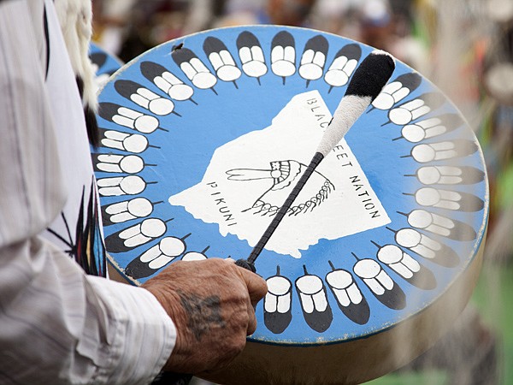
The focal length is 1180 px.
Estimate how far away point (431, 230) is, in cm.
114.0
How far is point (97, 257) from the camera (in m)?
1.01
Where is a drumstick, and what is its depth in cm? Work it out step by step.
Location: (335, 130)
Edges: (244, 267), (386, 53)
Apparent size = sqrt((386 - 244)^2 + (267 - 53)^2) = 257 px
Real size: about 25.6 cm
Depth = focal length * real size / apparent size = 1180 * 25.6 / 257 = 117.5 cm
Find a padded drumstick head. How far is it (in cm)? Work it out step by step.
Location: (371, 75)
Edges: (355, 95), (389, 54)
Apparent size = sqrt((389 - 355)^2 + (95 - 54)^2) = 53 px
Real size: about 5.4 cm
Depth = focal length * real size / apparent size = 1180 * 5.4 / 53 = 120.2 cm
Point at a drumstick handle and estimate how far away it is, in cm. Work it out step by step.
Location: (280, 215)
Edges: (244, 268), (321, 153)
Apparent size = sqrt((321 - 244)^2 + (268 - 153)^2) = 138 px
Real size: about 13.0 cm
Depth = focal length * real size / apparent size = 1180 * 13.0 / 138 = 111.2 cm
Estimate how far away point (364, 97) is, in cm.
117.5
